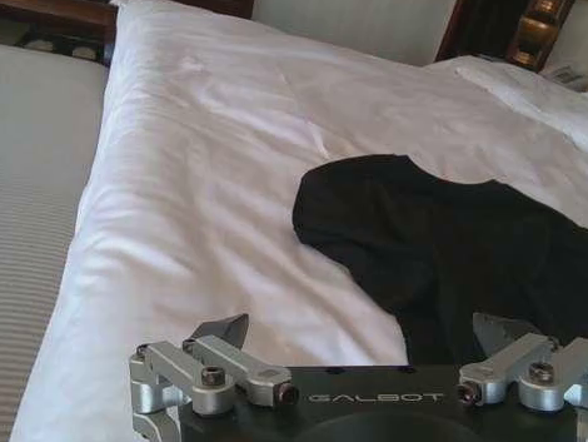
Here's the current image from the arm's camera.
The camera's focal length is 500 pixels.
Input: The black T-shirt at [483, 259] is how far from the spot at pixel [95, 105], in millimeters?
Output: approximately 964 mm
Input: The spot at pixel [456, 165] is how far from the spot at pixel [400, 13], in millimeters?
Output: approximately 3056 mm
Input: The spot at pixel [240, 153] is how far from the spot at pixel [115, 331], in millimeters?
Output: approximately 375 mm
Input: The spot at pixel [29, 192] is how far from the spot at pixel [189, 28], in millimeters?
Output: approximately 649 mm
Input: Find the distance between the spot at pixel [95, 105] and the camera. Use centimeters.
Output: approximately 116.0 cm
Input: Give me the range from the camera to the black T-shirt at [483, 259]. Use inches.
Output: approximately 20.8 in
